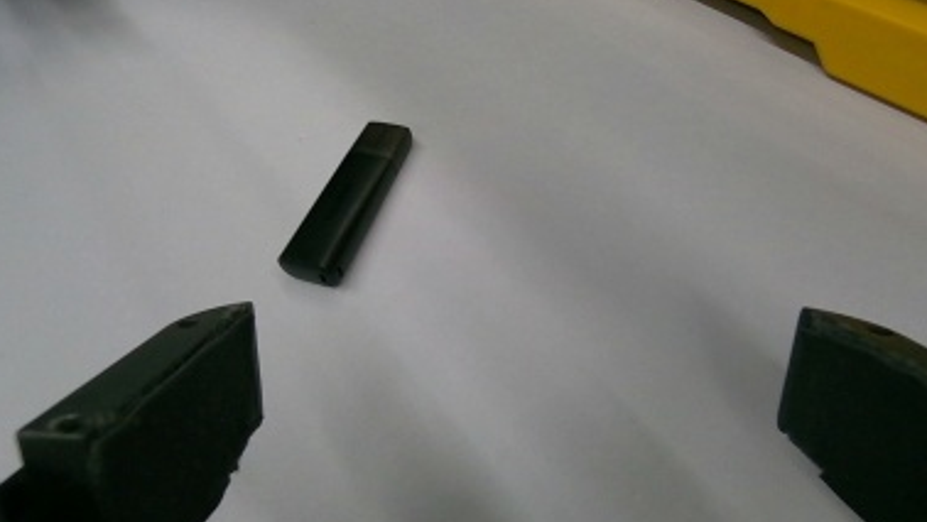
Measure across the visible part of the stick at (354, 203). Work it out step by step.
True size ~ 1.8 cm
Edge pixels: (324, 188), (374, 214)
Apparent size = sqrt((374 - 324)**2 + (214 - 188)**2) = 56 px
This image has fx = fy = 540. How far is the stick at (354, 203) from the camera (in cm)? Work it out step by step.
Distance = focal length * true size / apparent size = 540 * 1.8 / 56 = 17.4 cm
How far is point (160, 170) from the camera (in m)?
0.191
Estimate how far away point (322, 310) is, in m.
0.151
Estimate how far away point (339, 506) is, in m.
0.122
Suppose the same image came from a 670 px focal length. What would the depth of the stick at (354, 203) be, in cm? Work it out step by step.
Distance = focal length * true size / apparent size = 670 * 1.8 / 56 = 21.5 cm
